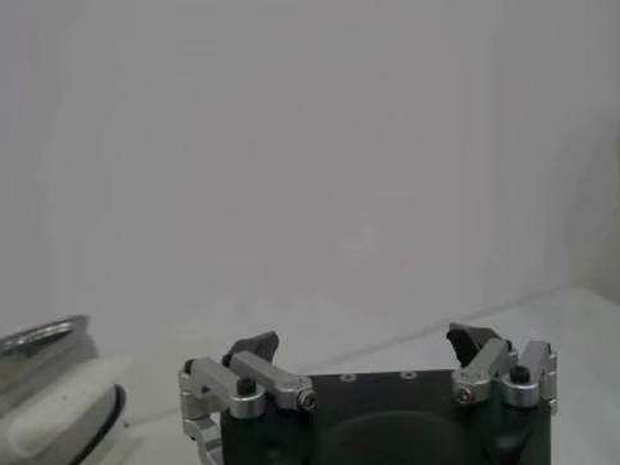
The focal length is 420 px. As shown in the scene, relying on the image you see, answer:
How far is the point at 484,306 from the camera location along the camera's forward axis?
0.61 m

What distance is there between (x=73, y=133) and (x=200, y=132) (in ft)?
0.57

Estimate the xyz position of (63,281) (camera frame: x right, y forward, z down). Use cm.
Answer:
(-36.1, 63.6, 7.2)

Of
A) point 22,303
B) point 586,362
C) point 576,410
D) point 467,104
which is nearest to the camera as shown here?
point 576,410

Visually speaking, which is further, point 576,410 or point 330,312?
point 330,312

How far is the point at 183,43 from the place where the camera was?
0.56m

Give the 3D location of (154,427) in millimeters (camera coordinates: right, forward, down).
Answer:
(-231, 631, 291)

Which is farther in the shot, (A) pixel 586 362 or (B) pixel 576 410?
(A) pixel 586 362

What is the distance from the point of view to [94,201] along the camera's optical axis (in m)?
0.61

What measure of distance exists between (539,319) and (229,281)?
44.0 centimetres

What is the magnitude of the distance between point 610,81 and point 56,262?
82.5 centimetres

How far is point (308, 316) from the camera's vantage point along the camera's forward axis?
62.4 cm

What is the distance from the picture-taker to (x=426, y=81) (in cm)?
55.2

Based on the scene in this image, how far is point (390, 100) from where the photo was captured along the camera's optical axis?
55.9 cm

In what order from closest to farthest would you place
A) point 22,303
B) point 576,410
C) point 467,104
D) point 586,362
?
point 576,410, point 586,362, point 467,104, point 22,303

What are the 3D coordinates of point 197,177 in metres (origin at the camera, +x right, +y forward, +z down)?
(-0.155, 0.596, -0.076)

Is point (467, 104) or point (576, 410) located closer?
point (576, 410)

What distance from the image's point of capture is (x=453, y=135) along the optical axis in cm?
56.3

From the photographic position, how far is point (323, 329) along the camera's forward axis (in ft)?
2.05

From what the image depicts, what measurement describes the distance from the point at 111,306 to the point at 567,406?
600mm

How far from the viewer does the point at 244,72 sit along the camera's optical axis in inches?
22.22

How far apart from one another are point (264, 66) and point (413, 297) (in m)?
0.39

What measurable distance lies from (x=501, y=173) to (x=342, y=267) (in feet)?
0.86
